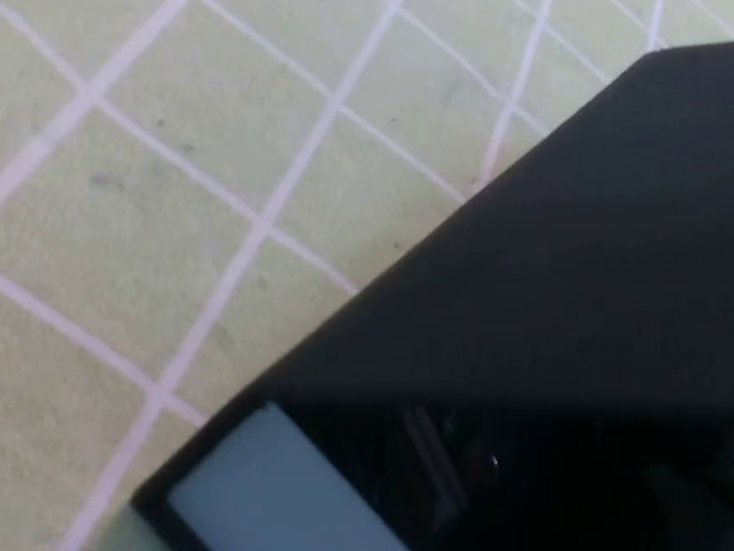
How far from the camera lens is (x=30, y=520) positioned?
13.6cm

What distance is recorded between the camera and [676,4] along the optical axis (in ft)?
1.222

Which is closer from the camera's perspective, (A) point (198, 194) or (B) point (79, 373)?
(B) point (79, 373)

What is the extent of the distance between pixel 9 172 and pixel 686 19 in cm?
27.4

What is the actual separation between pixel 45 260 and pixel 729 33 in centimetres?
29.9

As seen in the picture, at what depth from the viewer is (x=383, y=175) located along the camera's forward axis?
22.3cm

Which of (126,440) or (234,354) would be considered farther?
(234,354)

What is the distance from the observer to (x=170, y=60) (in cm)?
20.3

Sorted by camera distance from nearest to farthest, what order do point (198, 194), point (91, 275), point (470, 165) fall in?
point (91, 275)
point (198, 194)
point (470, 165)

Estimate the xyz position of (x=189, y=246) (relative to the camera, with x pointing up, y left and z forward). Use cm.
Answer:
(0.5, 3.1, 18.0)

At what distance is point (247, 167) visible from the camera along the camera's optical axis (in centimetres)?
19.9

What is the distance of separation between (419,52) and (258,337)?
109mm

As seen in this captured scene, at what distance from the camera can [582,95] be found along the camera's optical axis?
0.980 feet

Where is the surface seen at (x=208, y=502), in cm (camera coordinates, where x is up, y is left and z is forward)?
(-3.0, 2.1, 13.7)

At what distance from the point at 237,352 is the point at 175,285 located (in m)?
0.015

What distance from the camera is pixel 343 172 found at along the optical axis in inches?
8.50

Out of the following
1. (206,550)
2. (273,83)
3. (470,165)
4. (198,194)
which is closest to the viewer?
(206,550)

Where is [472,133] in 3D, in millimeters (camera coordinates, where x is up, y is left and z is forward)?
(34, -25, 254)

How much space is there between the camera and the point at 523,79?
284 millimetres

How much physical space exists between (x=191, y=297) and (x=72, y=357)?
26 mm

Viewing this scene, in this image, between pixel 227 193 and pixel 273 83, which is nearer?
pixel 227 193

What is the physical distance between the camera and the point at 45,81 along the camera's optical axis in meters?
0.180

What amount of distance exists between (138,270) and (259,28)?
0.078 metres
